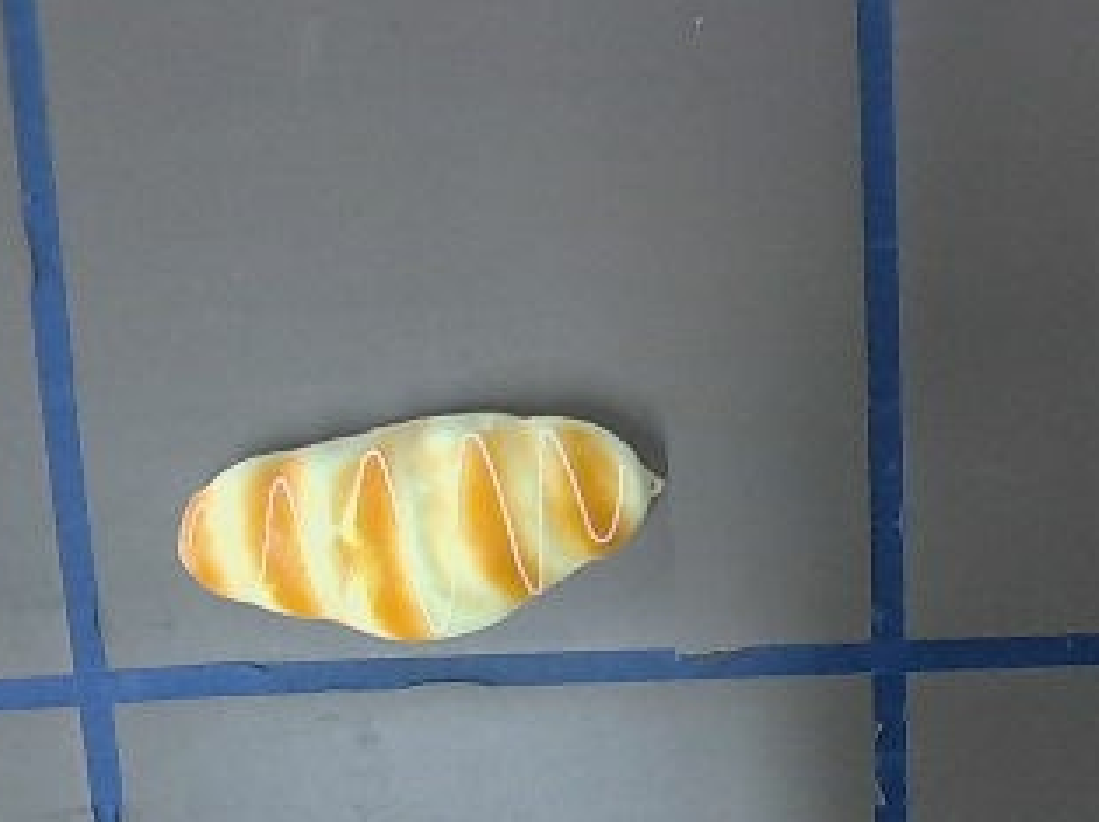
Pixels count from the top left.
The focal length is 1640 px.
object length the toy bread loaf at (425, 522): 13.5 cm.
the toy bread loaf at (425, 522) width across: 6.1 cm.
